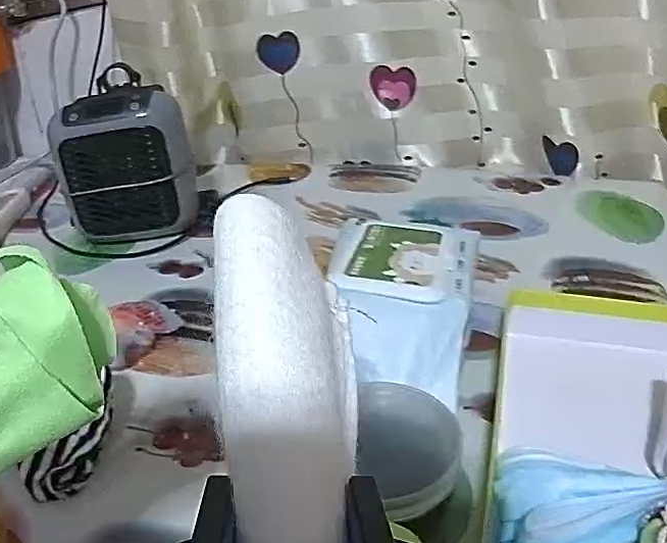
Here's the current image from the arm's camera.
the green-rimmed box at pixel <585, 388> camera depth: 0.345 m.
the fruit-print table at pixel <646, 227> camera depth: 0.518 m.
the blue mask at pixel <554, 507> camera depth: 0.236 m.
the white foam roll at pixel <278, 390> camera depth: 0.114 m.
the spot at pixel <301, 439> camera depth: 0.109 m.
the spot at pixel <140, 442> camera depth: 0.331 m.
